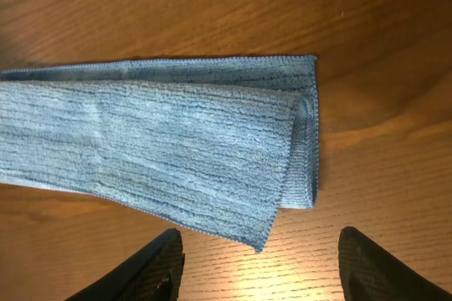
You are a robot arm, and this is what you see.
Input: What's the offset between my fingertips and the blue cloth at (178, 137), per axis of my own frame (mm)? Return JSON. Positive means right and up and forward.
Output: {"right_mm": -54, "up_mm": 1, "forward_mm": 101}
